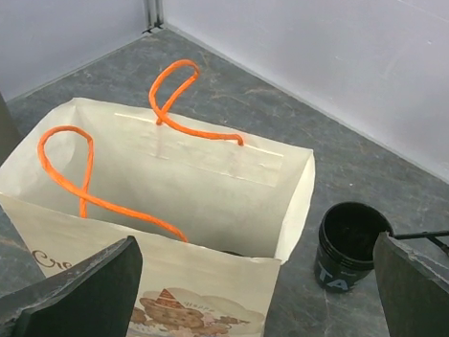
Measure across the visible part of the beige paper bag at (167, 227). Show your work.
True size ≈ 21.6 cm
Endpoints: (0, 168), (279, 267)
Apparent size = √((279 - 0)² + (267 - 168)²) = 296 px
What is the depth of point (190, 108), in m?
0.774
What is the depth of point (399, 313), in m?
0.123
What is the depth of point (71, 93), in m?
0.760
